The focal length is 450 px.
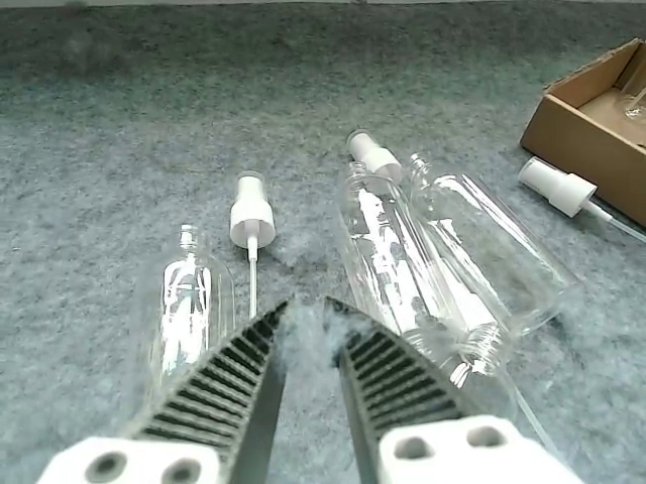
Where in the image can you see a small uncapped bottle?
[189,304]

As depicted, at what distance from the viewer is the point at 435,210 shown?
0.271 meters

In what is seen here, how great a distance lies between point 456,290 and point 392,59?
232mm

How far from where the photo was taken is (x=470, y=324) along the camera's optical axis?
0.206 metres

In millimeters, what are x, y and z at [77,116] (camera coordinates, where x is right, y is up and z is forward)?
(-154, 77, 287)

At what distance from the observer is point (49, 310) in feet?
0.669

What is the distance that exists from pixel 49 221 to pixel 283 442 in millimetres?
162

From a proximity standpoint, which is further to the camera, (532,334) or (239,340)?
(532,334)

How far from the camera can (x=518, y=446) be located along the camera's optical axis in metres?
0.073

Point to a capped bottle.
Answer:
[368,243]

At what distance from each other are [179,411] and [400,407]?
4.3 cm

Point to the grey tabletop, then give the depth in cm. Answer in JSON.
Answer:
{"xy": [152, 121], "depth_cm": 29.3}

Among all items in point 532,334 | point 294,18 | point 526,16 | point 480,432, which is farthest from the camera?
point 526,16

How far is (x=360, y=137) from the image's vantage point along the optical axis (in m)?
0.285

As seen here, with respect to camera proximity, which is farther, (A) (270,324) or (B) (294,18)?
(B) (294,18)

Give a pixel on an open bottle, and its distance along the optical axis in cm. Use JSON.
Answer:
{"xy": [490, 253], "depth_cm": 25.6}

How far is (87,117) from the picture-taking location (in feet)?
0.946

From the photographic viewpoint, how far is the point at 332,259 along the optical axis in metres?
0.241

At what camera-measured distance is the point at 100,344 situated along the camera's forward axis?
197mm

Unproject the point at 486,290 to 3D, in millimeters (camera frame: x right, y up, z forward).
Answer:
(85, -27, 237)

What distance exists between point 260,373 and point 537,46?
437 mm
